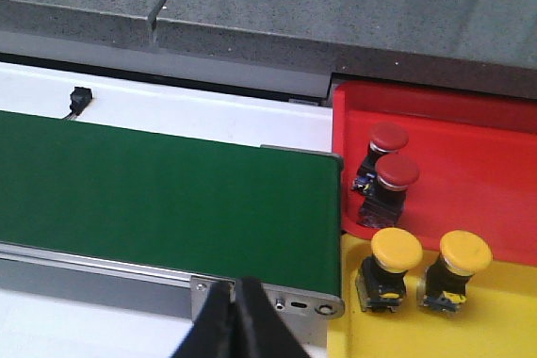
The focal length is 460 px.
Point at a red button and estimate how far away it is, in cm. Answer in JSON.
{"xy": [387, 135], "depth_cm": 44.4}
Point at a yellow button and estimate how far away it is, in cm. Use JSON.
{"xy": [396, 248], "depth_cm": 35.3}
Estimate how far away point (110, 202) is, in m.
0.385
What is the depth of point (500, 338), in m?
0.385
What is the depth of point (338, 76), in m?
0.578
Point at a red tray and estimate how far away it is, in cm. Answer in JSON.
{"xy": [473, 143], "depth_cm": 55.8}
